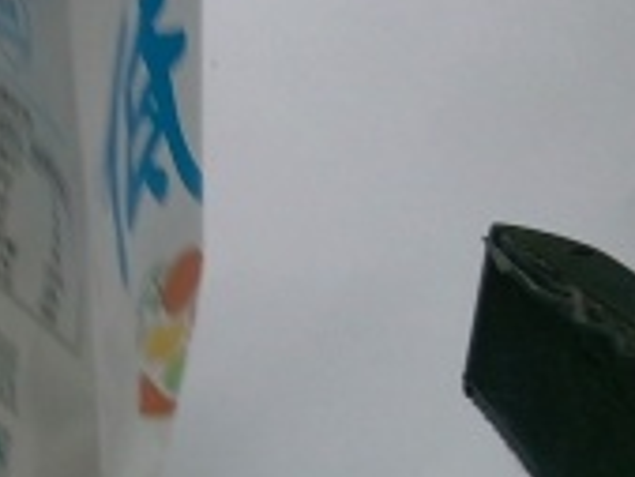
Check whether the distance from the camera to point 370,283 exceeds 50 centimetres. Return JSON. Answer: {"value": false}
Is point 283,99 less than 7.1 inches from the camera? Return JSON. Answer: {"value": false}
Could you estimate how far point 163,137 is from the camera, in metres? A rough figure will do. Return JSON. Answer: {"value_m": 0.12}
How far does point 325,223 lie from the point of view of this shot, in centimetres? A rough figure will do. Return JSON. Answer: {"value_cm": 28}
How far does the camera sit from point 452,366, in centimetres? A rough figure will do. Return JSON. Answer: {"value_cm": 25}
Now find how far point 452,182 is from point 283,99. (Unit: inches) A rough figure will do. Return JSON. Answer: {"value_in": 3}
